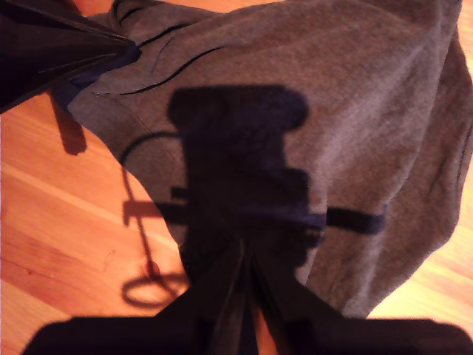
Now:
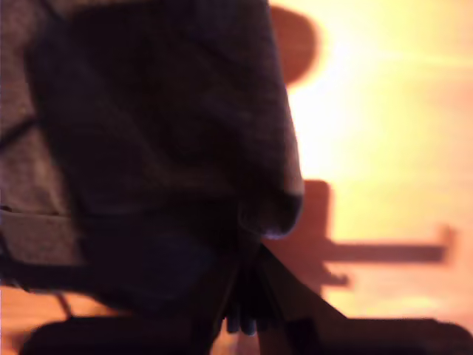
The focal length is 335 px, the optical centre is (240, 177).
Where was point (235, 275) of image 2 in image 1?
on the gripper
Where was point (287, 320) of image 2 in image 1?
on the gripper
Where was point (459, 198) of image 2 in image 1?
out of view
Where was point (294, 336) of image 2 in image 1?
on the gripper
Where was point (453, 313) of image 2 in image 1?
out of view
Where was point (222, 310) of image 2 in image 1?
on the gripper
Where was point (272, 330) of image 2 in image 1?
on the gripper
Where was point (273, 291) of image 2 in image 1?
on the gripper
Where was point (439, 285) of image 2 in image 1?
out of view
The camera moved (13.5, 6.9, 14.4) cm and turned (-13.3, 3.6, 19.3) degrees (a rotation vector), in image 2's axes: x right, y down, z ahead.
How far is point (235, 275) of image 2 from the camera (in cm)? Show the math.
In image 1: it moves with the camera, so can't triangulate
Depth ≈ 10.2 cm
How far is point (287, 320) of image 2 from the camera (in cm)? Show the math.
In image 1: it moves with the camera, so can't triangulate
Depth ≈ 7.5 cm
